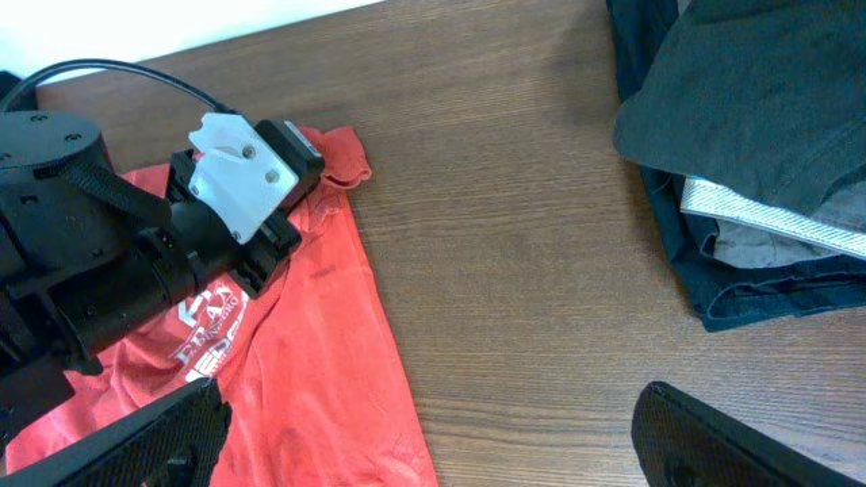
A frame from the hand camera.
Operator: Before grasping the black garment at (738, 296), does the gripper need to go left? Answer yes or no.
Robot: no
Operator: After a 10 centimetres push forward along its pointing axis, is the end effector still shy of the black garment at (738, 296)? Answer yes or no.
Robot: yes
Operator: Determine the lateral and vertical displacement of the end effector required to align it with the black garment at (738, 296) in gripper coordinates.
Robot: right by 20.2 centimetres / down by 8.1 centimetres
